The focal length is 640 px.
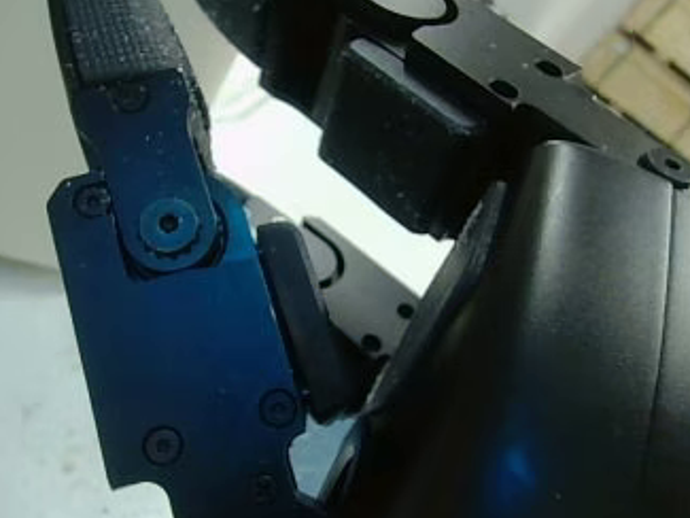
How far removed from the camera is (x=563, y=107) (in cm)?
9.0

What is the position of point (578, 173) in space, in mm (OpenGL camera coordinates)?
(26, 9, -72)

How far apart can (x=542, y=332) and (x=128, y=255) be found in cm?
4.6

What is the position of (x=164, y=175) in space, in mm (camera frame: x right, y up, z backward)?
(-21, 10, -75)

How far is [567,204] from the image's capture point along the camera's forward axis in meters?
0.068

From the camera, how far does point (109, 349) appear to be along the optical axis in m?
0.071

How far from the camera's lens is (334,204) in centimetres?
51.5

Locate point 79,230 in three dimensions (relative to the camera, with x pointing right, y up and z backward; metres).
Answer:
(-0.030, 0.003, -0.073)

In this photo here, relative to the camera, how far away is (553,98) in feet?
0.297

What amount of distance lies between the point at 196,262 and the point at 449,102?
0.042m

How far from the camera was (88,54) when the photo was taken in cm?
7.9

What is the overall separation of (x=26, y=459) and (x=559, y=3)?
12.980 feet

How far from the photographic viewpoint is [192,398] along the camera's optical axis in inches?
2.76

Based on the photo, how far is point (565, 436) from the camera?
52 mm

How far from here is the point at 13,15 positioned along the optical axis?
208mm

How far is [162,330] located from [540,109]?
57mm
